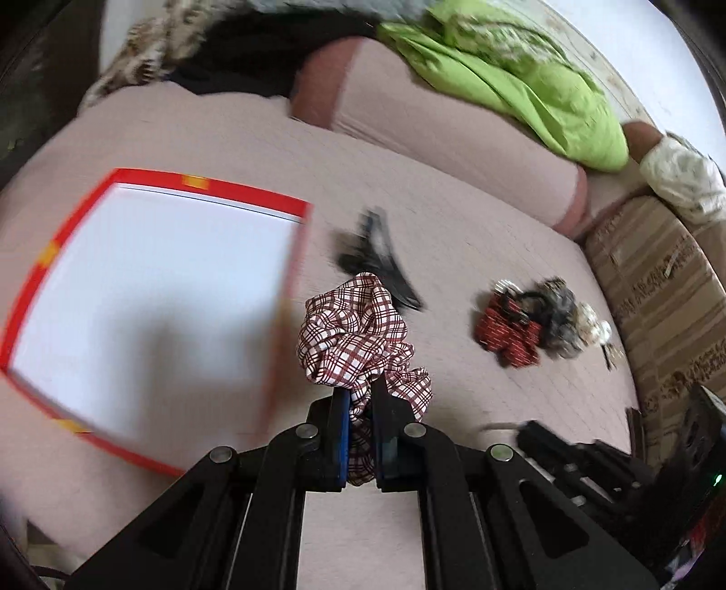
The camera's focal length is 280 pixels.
Looking through the camera, point x=131, y=287 is about 18.0 cm away.
Between point x=280, y=347 and point x=545, y=239, the object deeper in the scene is point x=545, y=239.
The distance separating point x=131, y=287 and point x=168, y=213 is roughly 9.5 cm.
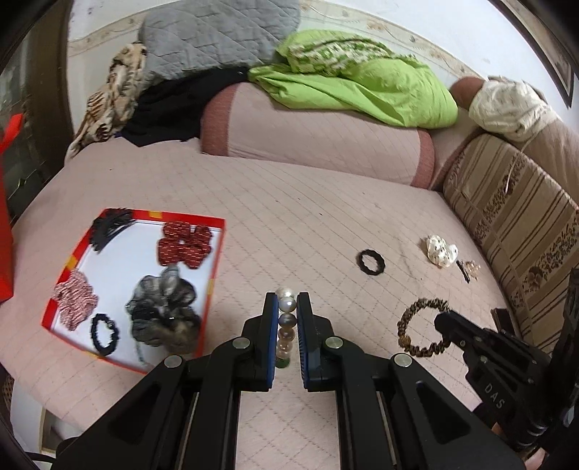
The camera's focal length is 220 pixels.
Looking through the camera, point x=370, y=254 is about 40.6 cm away.
Between point x=185, y=376 and point x=275, y=244, the object deeper in the scene is point x=275, y=244.
The distance separating point x=420, y=80 and point x=275, y=244 is roughly 71.4 cm.
